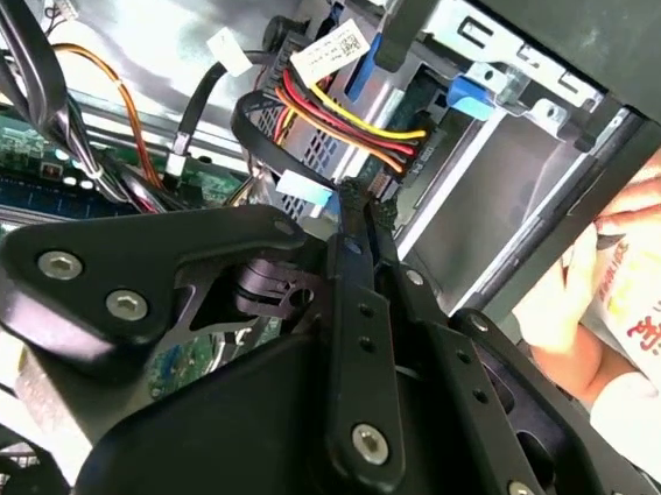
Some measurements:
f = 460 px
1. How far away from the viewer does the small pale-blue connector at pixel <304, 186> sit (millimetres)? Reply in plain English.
Roughly 147 mm from the viewpoint.
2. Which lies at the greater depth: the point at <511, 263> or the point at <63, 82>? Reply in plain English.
The point at <511, 263>, I'd say.
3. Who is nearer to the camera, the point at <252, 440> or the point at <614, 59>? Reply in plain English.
the point at <252, 440>
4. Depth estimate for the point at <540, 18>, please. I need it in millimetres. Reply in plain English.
Around 133 mm.
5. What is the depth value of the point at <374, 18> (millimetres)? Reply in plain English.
About 190 mm from the camera.
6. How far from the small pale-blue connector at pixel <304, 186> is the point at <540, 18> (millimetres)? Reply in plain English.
Straight line: 84 mm.
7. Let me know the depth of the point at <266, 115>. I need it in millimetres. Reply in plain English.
Maybe 260 mm.
